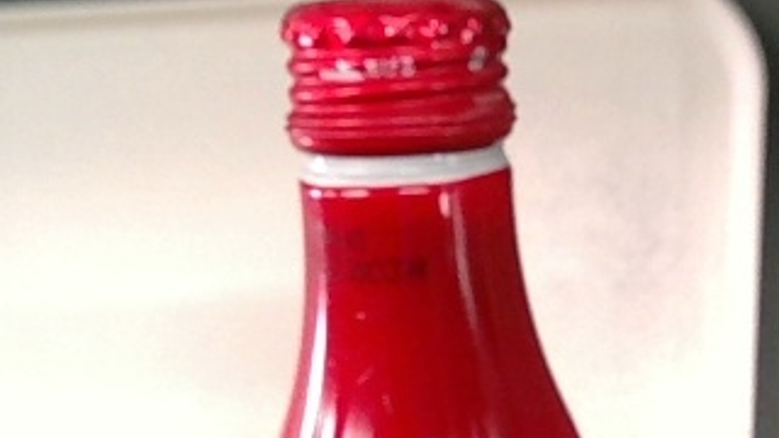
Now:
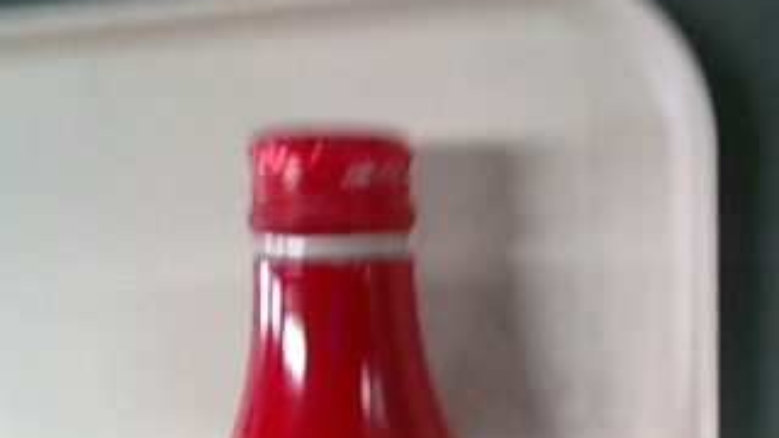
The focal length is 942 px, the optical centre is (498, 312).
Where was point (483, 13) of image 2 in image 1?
[606, 5]
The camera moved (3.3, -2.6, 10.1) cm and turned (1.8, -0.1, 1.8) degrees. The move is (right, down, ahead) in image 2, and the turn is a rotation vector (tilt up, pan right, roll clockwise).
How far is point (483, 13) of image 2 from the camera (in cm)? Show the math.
In image 1: (606, 5)
Lens distortion: small
Corrected for the turn = (606, 5) rotated by (-1.8, 0.1, -1.8) degrees = (597, 34)
Disparity in x = 597 − 483 = 114 px
Pixels from centre = 597 − 498 = 99 px
Depth = (focal length × move right − pixels from centre × move ahead) ÷ disparity = (942 × 3.3 − 99 × 10.1) ÷ 114 = (3108.6 − 999.9) ÷ 114 = 2108.7 ÷ 114 = 18.5 cm
